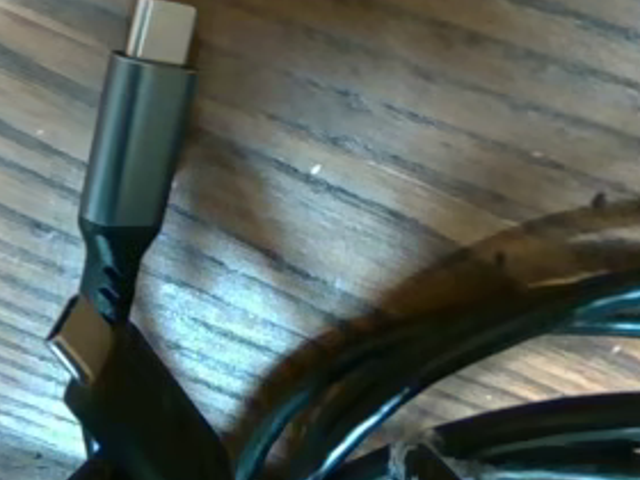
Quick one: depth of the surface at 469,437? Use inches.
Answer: about 4.1 inches
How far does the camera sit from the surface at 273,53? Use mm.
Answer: about 92 millimetres
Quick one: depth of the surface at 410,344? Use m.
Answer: about 0.110 metres
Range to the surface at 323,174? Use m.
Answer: about 0.101 metres
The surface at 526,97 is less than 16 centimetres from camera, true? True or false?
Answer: true
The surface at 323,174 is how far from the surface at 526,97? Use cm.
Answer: about 2.8 centimetres
